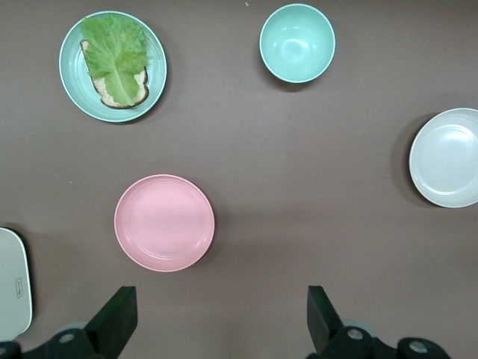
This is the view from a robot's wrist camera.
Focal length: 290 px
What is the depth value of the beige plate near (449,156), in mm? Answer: 583
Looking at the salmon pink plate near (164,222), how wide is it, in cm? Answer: 19.8
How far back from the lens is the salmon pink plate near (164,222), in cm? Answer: 59.6
